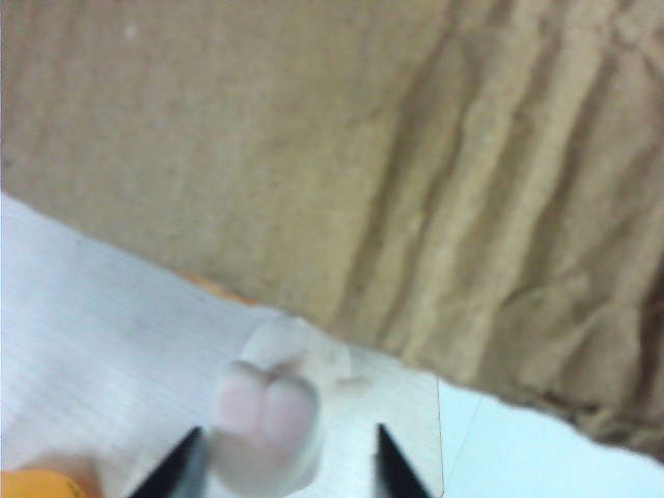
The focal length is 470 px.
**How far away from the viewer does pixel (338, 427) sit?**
15.9 cm.

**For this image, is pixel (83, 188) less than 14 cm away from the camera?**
Yes.

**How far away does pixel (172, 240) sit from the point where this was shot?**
6.1 cm.

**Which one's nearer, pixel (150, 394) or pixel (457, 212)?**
Pixel (457, 212).

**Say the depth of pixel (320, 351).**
16.1 cm.

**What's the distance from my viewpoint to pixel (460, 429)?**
16.0 cm.

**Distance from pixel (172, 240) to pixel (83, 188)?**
1.4 cm.

